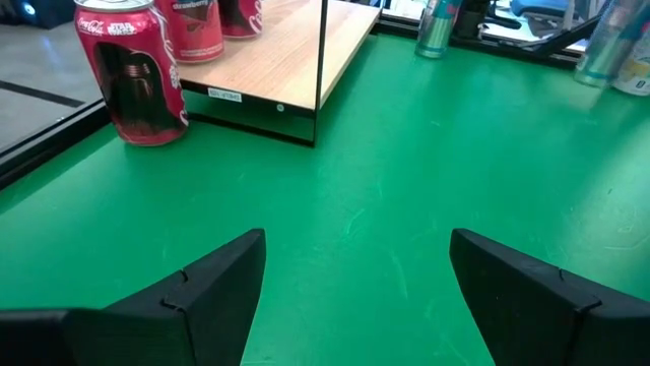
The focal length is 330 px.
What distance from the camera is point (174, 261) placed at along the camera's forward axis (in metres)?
0.229

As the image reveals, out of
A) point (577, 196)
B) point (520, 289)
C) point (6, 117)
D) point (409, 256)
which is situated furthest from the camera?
point (6, 117)

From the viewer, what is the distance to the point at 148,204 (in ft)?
0.869

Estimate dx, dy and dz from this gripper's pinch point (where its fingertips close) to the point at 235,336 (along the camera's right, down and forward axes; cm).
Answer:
(-3.3, 1.8, -2.8)

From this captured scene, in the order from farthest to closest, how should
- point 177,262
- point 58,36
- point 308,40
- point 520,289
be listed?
point 58,36
point 308,40
point 177,262
point 520,289

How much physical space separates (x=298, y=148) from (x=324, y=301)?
17.0 cm

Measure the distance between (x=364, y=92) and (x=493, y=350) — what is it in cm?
40.6

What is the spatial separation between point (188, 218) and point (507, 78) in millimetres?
540

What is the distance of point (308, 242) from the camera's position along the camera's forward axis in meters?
0.254

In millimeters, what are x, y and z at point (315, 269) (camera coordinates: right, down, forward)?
(-9, 60, 237)

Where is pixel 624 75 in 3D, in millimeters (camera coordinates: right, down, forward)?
(499, -187, 549)

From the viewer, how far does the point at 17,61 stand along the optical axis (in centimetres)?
185.2

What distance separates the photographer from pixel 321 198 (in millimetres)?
291

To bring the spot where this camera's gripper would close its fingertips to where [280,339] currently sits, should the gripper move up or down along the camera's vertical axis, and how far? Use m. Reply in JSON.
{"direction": "down", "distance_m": 0.073}

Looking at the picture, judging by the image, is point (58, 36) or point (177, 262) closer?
point (177, 262)

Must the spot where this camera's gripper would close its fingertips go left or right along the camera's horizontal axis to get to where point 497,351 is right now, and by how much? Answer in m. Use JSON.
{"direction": "right", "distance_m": 0.033}

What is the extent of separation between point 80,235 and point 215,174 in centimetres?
11.0

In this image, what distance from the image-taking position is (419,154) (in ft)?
1.176

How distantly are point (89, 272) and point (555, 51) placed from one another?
77.2cm

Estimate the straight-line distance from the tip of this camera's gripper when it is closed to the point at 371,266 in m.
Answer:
0.142

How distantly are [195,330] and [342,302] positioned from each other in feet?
0.556

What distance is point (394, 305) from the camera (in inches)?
8.76

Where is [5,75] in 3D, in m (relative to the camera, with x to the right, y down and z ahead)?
(-1.710, -0.586, 1.729)

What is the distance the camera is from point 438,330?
0.697 feet

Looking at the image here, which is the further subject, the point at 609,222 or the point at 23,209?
the point at 609,222

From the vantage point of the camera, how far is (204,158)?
0.315 metres

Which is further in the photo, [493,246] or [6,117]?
[6,117]
